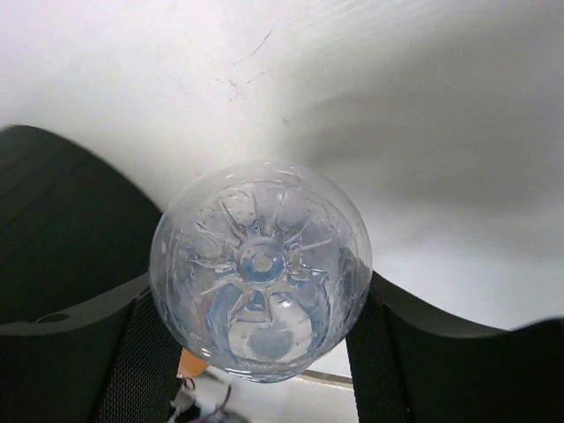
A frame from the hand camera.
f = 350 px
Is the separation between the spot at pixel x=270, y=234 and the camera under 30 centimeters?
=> Yes
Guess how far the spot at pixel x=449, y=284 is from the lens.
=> About 20.9 centimeters
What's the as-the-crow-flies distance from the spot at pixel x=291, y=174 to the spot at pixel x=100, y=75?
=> About 12.1 centimeters
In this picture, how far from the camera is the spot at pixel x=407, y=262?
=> About 20.9 centimeters
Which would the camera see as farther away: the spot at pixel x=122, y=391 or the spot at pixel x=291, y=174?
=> The spot at pixel x=291, y=174
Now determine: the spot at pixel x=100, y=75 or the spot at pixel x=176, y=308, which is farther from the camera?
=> The spot at pixel x=100, y=75
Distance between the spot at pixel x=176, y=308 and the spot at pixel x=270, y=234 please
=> About 3.9 centimeters
